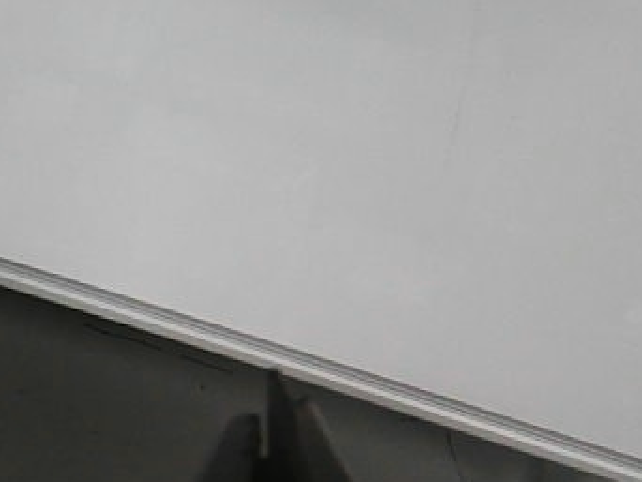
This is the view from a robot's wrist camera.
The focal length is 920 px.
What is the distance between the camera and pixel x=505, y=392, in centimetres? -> 47.5 centimetres.
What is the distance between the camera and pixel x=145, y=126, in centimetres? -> 43.2 centimetres.
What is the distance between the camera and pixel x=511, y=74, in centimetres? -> 38.5 centimetres.
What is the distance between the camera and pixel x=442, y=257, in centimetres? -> 44.0 centimetres.
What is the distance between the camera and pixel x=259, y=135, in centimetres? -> 42.3 centimetres.
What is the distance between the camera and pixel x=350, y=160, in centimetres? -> 42.1 centimetres.
